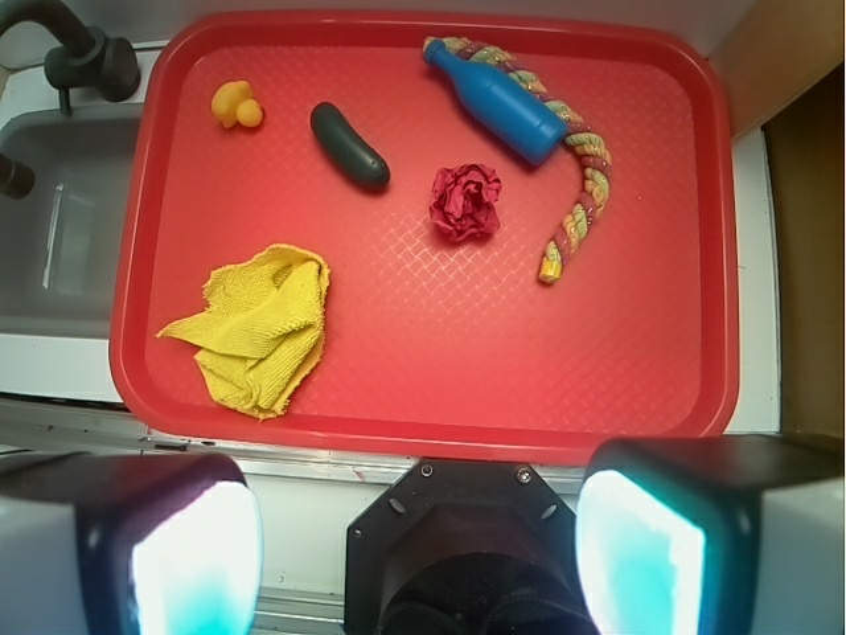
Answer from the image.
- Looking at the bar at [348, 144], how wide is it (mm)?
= 25
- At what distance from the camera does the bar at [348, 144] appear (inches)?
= 11.3
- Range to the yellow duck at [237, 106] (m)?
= 0.296
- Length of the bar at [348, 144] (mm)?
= 73
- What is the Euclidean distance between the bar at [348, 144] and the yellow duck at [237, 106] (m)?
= 0.086
